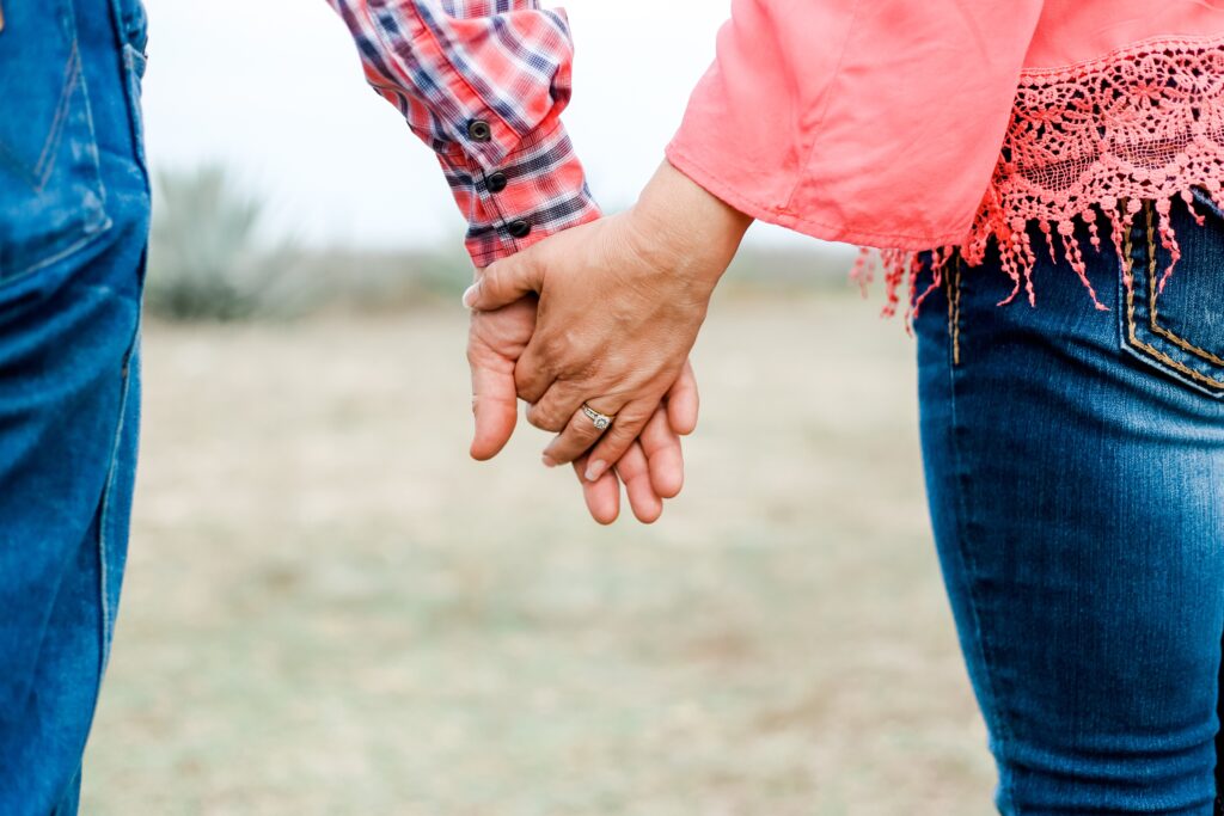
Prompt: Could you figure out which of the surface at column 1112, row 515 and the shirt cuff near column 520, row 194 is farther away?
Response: shirt cuff near column 520, row 194

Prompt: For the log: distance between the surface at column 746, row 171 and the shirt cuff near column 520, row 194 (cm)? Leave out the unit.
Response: 20.2

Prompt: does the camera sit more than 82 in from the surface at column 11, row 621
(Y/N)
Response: N

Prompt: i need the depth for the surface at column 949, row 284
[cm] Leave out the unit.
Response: 107.1

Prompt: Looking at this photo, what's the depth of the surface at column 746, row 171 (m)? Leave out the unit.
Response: 1.017

